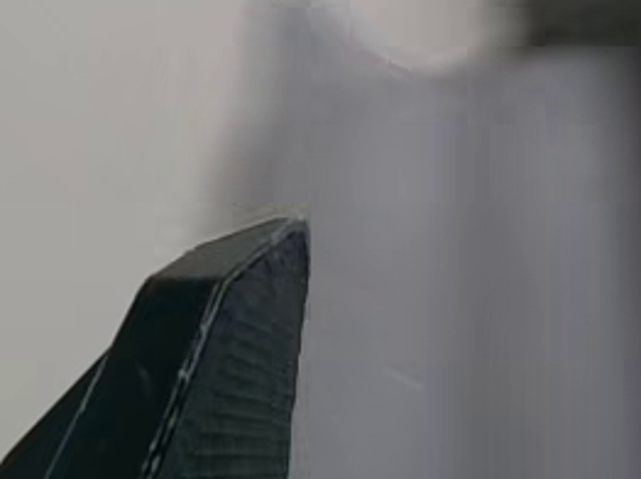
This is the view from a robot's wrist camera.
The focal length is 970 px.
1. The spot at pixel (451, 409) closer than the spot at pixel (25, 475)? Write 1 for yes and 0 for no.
0
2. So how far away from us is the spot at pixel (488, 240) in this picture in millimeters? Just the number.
215
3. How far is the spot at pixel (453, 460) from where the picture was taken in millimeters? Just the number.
191
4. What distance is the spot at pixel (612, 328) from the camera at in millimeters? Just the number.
190
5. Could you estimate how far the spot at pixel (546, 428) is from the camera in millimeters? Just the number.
185
